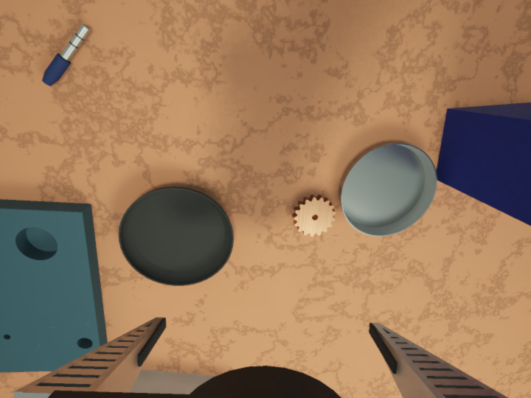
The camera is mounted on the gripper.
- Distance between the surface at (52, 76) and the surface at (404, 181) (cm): 31.9
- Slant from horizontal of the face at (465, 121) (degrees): 90
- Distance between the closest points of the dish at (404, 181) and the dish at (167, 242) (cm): 10.7
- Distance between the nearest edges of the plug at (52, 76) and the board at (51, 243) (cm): 10.0
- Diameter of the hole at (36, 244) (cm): 3.3
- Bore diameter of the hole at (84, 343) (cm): 1.5
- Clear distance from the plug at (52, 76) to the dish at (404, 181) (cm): 23.6
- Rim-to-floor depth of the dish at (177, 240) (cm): 1.3
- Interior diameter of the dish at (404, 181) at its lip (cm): 9.4
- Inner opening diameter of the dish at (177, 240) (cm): 10.2
